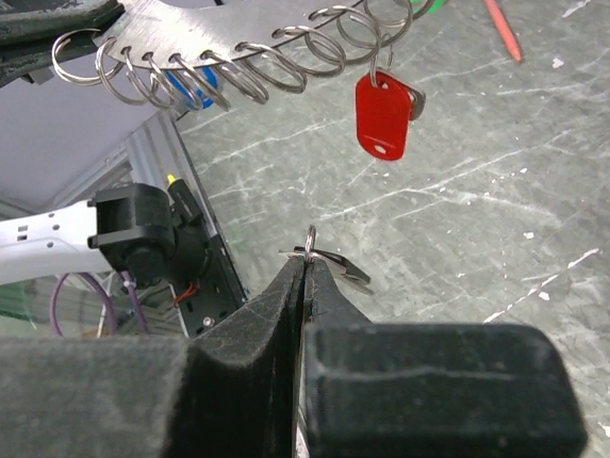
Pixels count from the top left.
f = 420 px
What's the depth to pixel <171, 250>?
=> about 45.3 cm
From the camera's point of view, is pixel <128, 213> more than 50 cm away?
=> no
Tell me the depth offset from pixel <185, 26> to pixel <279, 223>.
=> about 38.2 cm
